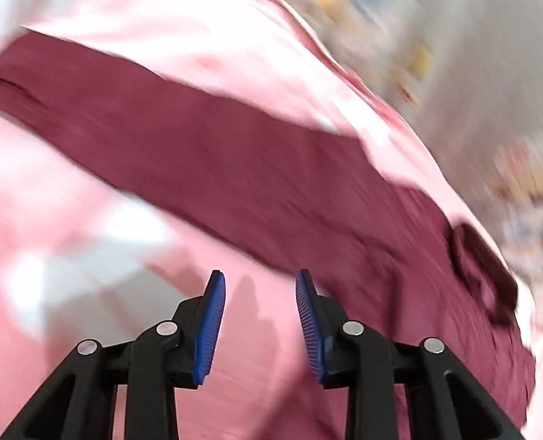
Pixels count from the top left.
- Distance from the spot at (317, 410) to the spot at (235, 56) in inches? Leave out the unit.
= 13.3
- Estimate the distance that separates the spot at (479, 85) and the spot at (48, 108). In inches, please. Leave out the unit.
= 22.2
- quick q: the spot at (317, 410) under 10 in from the cam? Return a boolean.
= True
- If you stretched a string from the spot at (160, 143) straight to the spot at (322, 60), how long would it be in inches? Leave out the unit.
= 14.4
- Depth reading at the spot at (479, 85) in inches? Leave out the unit.
= 12.2
- Which object has the greater depth, the spot at (160, 143) or the spot at (453, 316)?
= spot at (453, 316)
- Give me the range from the camera to the spot at (322, 60). In inches, please. Leave out the unit.
= 16.5
- The spot at (48, 108) — depth in inches? Leave out the unit.
= 6.0
